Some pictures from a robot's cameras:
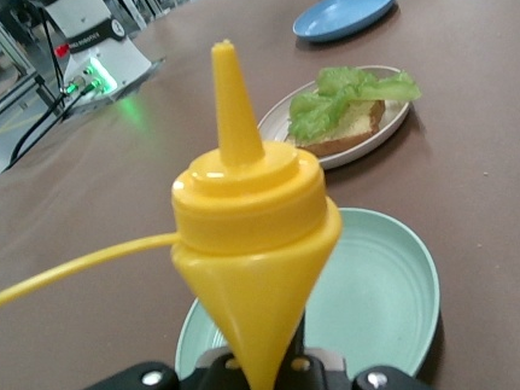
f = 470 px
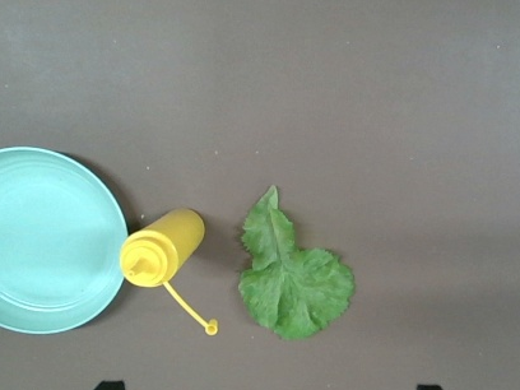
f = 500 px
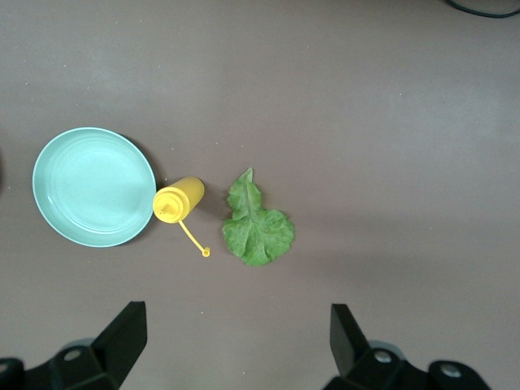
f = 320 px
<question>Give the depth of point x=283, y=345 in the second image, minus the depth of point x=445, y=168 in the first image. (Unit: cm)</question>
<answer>14.3 cm</answer>
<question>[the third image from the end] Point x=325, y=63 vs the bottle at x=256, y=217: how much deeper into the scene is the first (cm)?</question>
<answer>approx. 60.9 cm</answer>
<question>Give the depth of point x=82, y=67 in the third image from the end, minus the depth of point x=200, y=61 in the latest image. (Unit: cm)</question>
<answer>57.5 cm</answer>
